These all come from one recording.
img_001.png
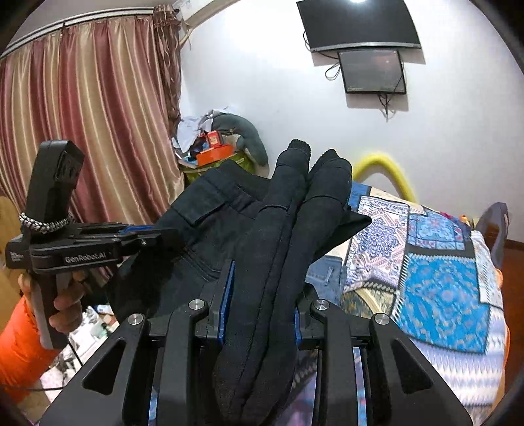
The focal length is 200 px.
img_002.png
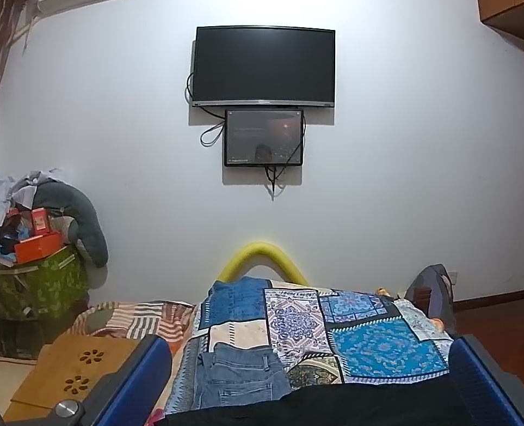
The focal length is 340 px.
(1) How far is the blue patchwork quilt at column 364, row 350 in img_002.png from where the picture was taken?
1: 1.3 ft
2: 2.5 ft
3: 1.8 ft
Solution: 2
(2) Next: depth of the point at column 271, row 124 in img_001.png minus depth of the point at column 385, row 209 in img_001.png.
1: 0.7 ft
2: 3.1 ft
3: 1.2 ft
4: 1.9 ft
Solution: 2
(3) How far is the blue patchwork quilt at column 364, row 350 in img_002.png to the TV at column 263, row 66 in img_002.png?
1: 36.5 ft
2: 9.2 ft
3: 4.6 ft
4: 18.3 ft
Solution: 3
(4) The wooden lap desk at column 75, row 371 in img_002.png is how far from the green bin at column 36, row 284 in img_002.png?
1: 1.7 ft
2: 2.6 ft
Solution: 2
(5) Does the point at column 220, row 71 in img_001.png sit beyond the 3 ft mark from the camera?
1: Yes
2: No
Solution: 1
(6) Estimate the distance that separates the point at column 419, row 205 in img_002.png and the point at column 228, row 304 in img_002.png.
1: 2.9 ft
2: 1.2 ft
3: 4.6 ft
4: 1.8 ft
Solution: 3
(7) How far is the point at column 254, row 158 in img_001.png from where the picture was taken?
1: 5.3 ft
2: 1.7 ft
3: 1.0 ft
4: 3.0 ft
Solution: 1
